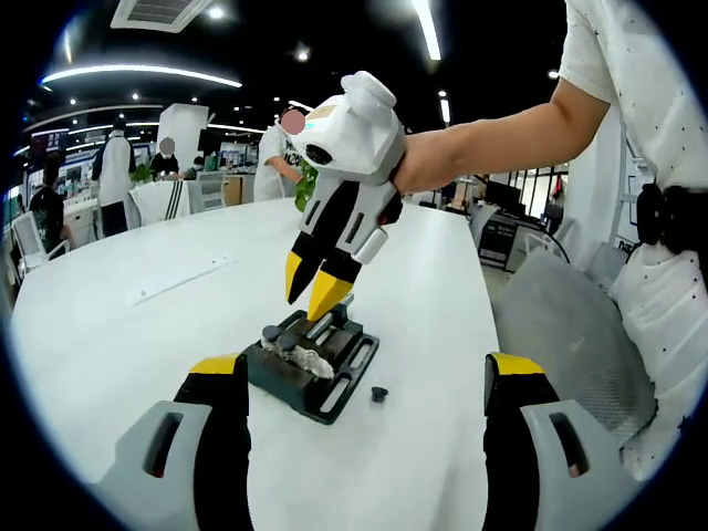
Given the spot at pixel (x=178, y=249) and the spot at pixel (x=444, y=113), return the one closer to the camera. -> The spot at pixel (x=178, y=249)
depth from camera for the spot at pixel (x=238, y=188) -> 465.8cm
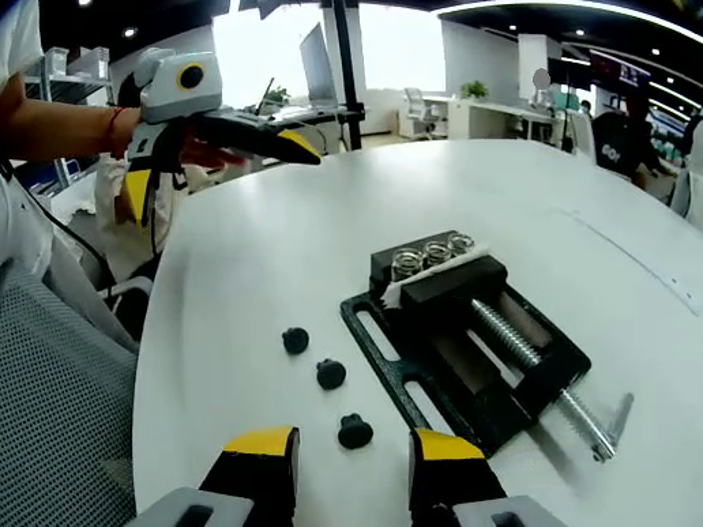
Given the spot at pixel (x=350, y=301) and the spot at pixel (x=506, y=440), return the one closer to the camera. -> The spot at pixel (x=506, y=440)
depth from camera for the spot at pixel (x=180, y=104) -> 20.2cm
